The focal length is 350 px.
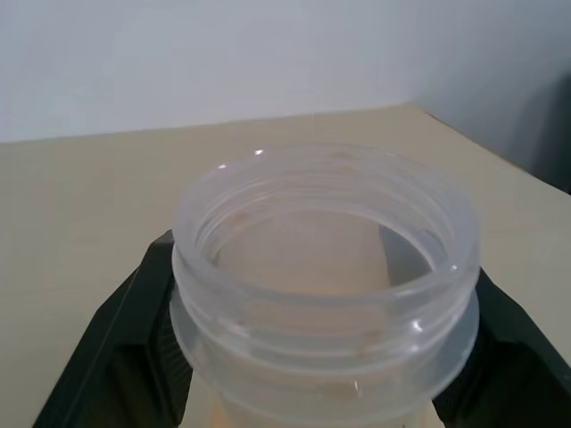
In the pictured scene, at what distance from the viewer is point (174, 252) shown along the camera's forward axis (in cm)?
7.2

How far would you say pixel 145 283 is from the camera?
66mm

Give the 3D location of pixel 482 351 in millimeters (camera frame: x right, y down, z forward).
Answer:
(37, 25, 64)

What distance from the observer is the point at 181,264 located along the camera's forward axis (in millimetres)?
68

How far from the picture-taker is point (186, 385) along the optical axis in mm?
68

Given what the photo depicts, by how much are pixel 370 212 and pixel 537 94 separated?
988 millimetres

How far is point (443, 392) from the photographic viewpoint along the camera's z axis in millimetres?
69

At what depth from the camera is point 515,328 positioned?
63mm

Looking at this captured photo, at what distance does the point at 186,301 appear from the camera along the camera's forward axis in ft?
0.212

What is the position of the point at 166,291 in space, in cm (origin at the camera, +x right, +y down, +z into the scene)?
(-2.1, 1.4, 6.5)

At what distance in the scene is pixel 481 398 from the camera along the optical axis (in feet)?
0.215
